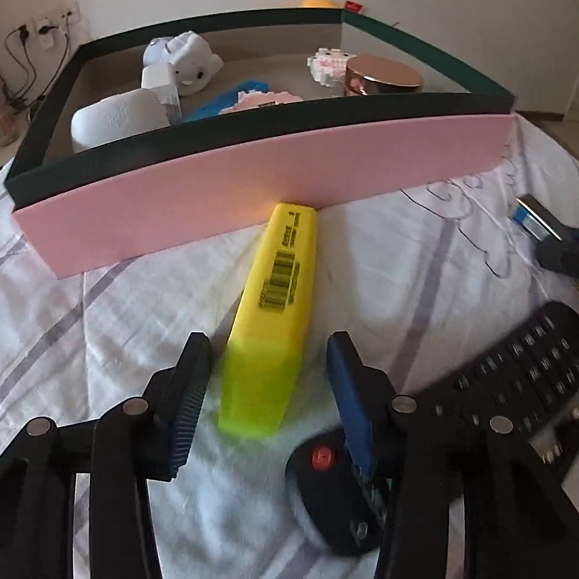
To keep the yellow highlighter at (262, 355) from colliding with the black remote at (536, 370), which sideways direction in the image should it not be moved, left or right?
Right.
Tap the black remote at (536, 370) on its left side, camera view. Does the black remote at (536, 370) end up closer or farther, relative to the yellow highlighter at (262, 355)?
Farther.
